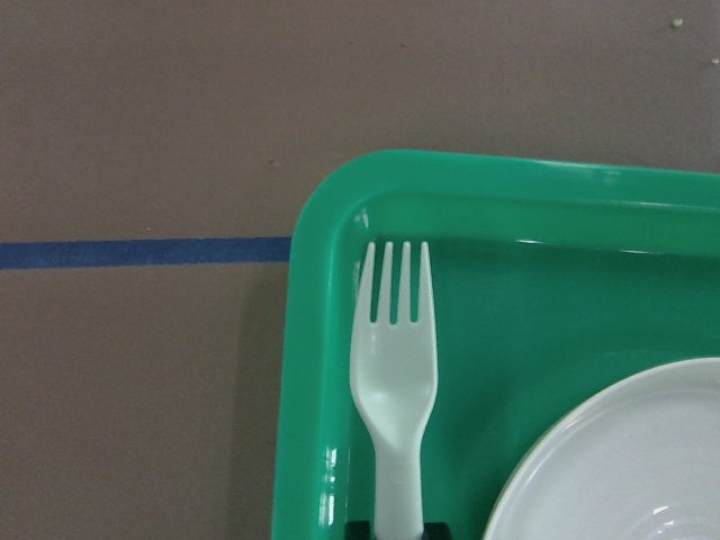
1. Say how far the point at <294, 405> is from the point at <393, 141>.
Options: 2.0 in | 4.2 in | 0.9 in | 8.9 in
4.2 in
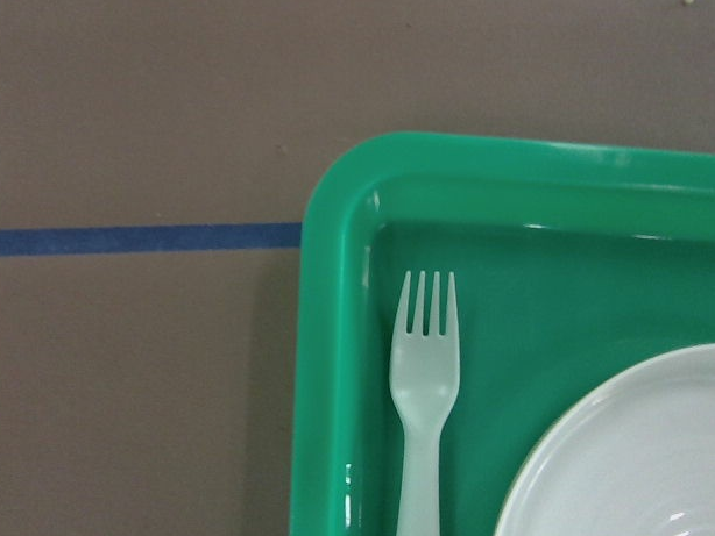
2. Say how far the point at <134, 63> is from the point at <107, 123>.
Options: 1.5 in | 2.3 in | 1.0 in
1.0 in
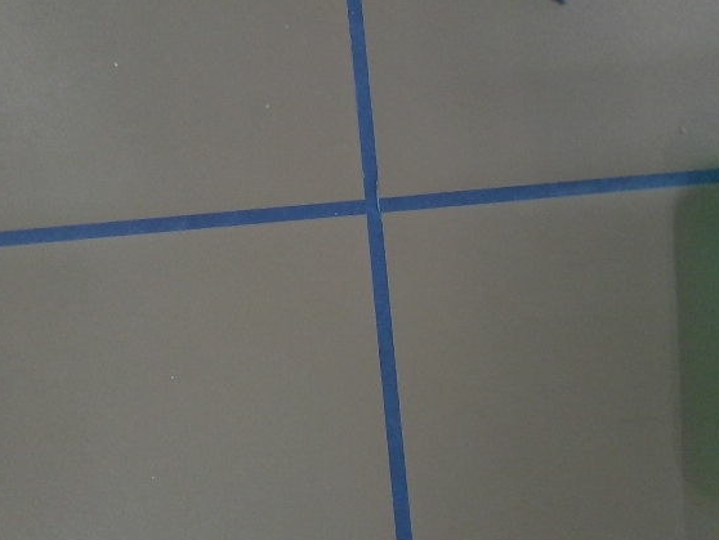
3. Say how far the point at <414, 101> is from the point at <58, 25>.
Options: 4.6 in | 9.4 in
9.4 in
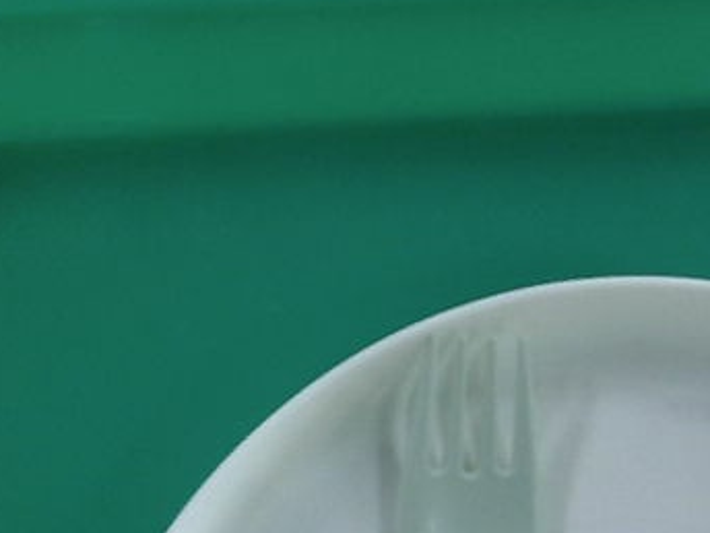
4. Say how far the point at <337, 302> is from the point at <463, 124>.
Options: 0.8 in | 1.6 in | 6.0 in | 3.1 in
1.6 in
